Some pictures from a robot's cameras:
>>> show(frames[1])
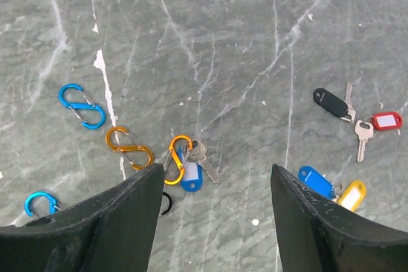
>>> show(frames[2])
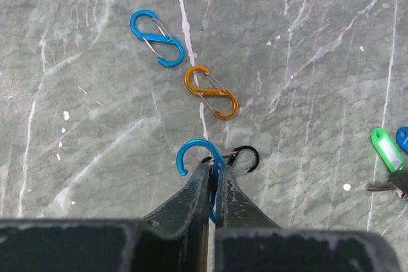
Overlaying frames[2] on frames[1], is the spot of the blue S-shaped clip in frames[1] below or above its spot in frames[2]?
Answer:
below
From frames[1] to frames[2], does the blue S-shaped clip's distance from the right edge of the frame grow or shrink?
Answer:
shrink
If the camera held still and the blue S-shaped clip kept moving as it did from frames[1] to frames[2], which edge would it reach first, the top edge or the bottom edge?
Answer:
the top edge
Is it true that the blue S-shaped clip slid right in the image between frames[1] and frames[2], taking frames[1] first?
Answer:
yes
